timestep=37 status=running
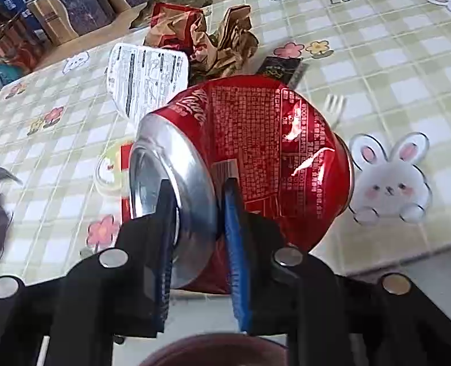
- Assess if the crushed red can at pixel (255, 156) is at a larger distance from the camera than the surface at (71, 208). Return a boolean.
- false
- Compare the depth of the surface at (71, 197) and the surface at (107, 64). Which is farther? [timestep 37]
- the surface at (107, 64)
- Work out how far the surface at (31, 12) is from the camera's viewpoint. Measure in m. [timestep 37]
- 0.873m
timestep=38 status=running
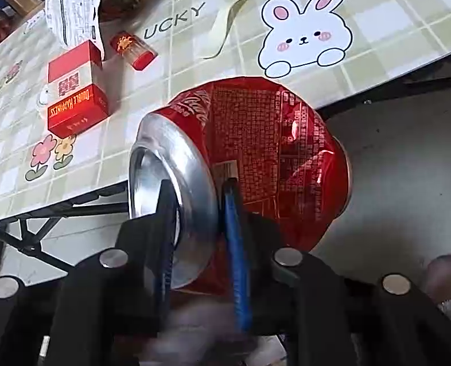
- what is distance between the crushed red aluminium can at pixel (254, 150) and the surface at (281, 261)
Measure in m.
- 0.071m
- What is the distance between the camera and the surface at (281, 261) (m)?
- 0.082m
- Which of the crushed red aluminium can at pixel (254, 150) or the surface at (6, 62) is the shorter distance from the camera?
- the crushed red aluminium can at pixel (254, 150)
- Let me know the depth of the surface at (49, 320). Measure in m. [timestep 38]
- 0.070m
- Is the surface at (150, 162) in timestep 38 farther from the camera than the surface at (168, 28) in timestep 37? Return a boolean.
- false
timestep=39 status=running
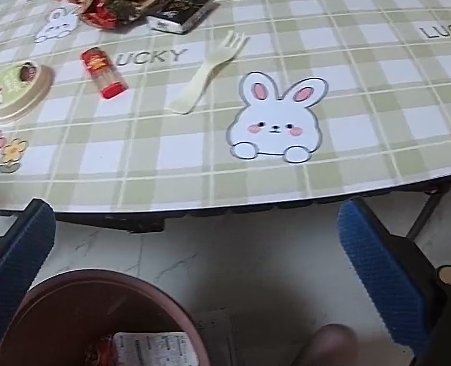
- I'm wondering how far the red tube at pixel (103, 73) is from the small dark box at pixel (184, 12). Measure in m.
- 0.112m
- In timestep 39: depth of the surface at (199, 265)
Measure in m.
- 0.744m
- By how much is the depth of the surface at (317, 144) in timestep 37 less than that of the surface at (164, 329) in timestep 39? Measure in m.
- 0.336m
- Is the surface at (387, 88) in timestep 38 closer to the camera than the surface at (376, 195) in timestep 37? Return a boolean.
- true
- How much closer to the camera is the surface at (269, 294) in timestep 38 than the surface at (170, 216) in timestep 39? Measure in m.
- 0.172m
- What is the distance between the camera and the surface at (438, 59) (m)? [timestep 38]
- 0.176m
